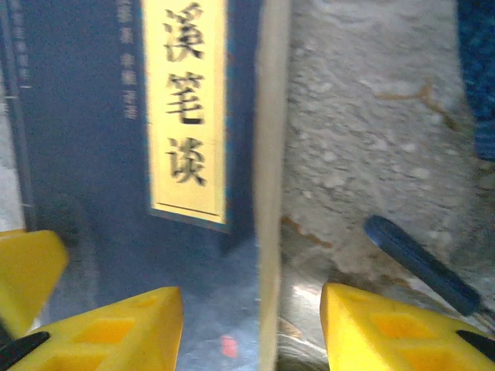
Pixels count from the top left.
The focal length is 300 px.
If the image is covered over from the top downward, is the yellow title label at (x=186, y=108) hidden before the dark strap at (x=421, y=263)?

yes

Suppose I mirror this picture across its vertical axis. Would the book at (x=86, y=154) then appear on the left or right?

right

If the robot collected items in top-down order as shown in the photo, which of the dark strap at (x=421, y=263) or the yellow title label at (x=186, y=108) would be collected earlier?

the yellow title label

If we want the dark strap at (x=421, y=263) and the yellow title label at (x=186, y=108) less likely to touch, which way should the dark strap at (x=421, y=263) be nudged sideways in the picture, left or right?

right

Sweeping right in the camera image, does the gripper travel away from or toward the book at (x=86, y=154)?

away from

